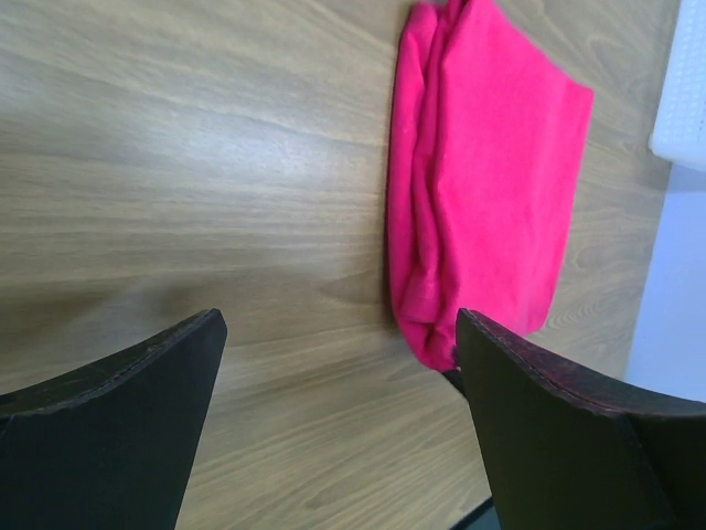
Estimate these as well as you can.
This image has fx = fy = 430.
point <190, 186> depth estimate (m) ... 0.17
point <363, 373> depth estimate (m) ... 0.27
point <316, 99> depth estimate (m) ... 0.21
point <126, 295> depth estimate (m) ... 0.17
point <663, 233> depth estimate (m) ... 0.76
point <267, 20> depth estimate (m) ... 0.18
